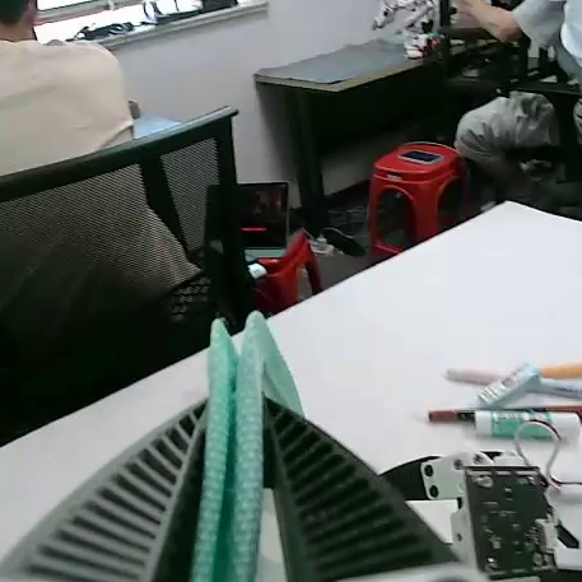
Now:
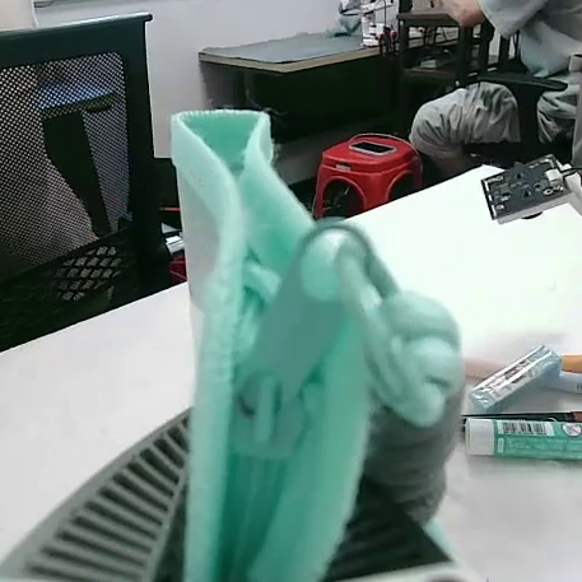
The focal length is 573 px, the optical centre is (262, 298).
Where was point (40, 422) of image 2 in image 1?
hidden
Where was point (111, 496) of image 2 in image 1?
on the gripper
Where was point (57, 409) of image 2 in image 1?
hidden
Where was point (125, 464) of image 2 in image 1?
on the gripper
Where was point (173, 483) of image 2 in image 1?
on the gripper
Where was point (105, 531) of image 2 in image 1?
on the gripper
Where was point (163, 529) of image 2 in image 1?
on the gripper
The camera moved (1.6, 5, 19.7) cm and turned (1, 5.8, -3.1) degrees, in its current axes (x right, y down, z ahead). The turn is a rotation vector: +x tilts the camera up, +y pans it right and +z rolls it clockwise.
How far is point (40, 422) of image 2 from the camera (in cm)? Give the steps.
Match in image 1: hidden, so can't triangulate
Depth by eye ~ 35.7 cm
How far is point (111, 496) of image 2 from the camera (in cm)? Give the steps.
Match in image 1: it moves with the camera, so can't triangulate
Depth by eye ~ 9.8 cm
